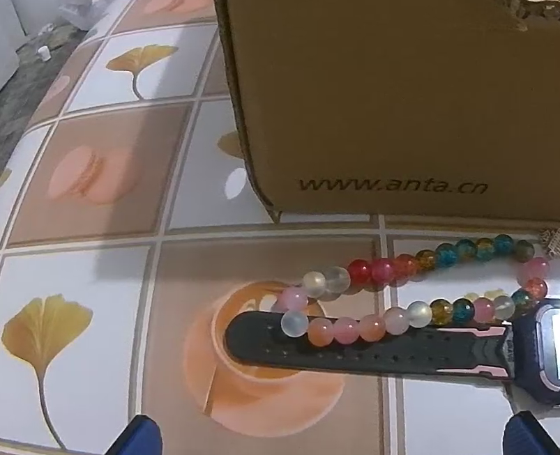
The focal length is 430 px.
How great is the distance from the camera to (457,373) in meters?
0.139

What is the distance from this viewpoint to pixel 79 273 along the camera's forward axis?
0.181 m

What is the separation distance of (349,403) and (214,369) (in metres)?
0.051

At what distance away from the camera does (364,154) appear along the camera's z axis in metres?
0.150

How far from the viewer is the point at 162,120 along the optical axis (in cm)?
23.4

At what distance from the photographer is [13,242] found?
0.650ft

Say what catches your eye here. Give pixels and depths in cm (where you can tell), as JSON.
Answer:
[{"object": "tiled tablecloth", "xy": [87, 193], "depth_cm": 20.9}, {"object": "torn cardboard box", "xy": [471, 123], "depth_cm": 13.1}, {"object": "multicoloured bead bracelet", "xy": [422, 283]}]

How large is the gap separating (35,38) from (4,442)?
179.9 cm

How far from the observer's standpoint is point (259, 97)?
13.3cm

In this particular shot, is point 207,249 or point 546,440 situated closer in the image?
point 546,440

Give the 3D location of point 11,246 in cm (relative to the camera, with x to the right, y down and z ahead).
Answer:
(-14.4, 0.4, 19.7)

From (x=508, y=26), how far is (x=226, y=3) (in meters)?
0.076

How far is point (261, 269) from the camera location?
0.172m

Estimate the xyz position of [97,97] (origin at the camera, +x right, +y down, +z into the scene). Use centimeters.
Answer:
(-12.1, -8.9, 25.7)

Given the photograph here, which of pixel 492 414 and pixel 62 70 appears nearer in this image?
pixel 492 414

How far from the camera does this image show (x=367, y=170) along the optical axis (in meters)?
0.157

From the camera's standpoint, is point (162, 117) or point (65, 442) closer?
point (65, 442)
